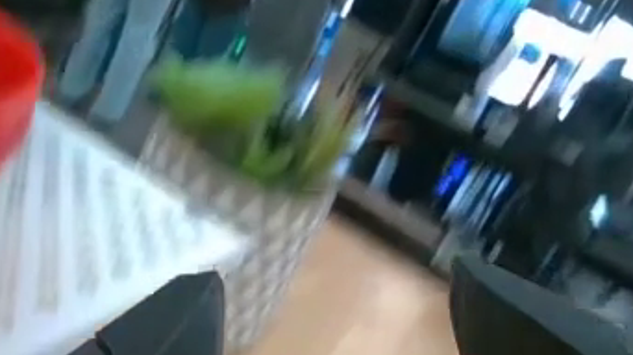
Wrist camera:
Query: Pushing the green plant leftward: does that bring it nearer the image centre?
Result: No
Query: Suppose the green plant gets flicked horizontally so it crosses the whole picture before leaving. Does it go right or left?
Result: Right
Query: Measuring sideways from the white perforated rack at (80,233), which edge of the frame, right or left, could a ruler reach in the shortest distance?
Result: Left
